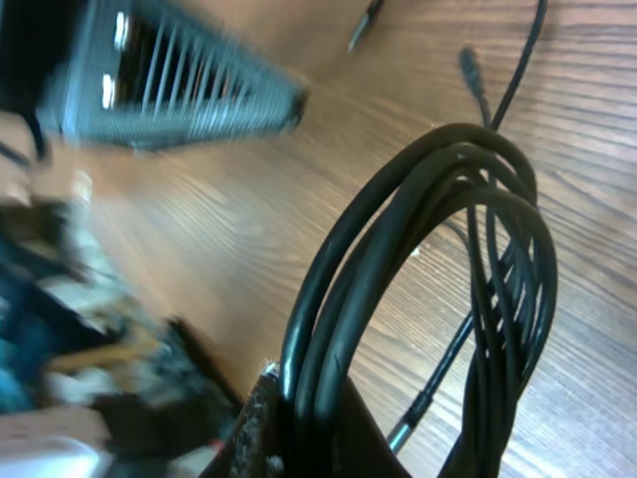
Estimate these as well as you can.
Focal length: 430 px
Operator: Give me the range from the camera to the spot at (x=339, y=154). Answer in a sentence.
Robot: The camera sees the spot at (x=339, y=154) at a depth of 0.377 metres.
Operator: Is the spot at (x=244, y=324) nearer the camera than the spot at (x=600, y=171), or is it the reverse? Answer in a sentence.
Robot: The spot at (x=244, y=324) and the spot at (x=600, y=171) differ in depth, and the closer of them is the spot at (x=600, y=171).
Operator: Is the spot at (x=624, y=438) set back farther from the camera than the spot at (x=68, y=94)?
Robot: yep
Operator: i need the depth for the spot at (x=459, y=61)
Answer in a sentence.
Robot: Looking through the camera, the spot at (x=459, y=61) is about 0.294 metres away.
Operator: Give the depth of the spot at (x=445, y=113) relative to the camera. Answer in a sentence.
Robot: Judging by eye, the spot at (x=445, y=113) is 0.305 metres from the camera.
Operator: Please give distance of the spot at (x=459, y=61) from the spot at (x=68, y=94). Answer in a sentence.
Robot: Measured in 3D, the distance from the spot at (x=459, y=61) to the spot at (x=68, y=94) is 0.244 metres.
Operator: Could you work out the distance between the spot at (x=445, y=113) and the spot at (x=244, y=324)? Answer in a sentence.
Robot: The straight-line distance between the spot at (x=445, y=113) and the spot at (x=244, y=324) is 0.319 metres.
